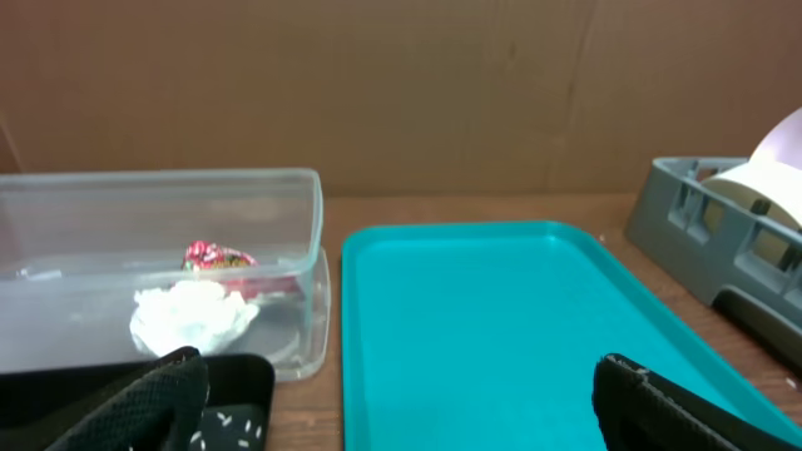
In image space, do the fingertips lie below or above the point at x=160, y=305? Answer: below
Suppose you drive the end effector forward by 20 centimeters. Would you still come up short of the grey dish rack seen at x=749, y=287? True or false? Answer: true
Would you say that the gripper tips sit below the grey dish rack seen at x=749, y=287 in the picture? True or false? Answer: true
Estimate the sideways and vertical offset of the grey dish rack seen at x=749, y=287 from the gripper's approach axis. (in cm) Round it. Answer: 32 centimeters to the right; 14 centimeters down
